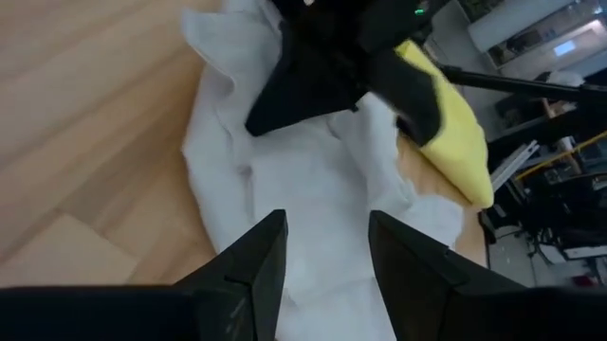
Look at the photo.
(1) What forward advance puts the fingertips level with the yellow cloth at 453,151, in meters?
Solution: 0.341 m in the pointing direction.
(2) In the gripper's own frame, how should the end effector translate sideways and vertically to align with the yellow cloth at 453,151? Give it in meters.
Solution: Go 0.207 m right and 0.068 m down.
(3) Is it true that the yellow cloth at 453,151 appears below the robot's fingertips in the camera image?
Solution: No.
